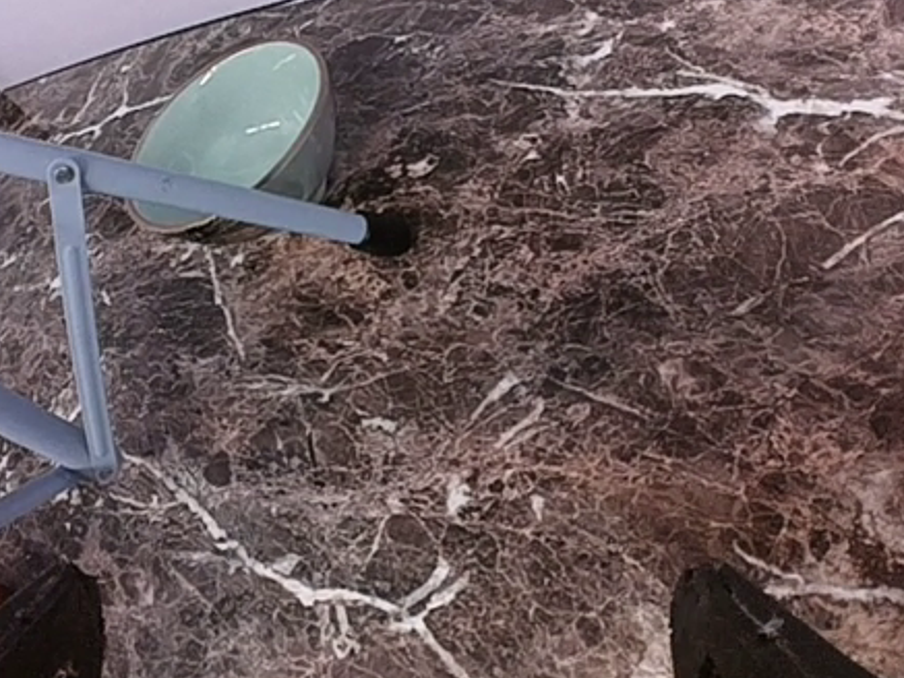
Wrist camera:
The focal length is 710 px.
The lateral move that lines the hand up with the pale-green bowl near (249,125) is 3 in to the left.
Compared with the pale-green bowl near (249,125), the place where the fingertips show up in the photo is lower.
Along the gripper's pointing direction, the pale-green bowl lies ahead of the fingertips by 12 in.
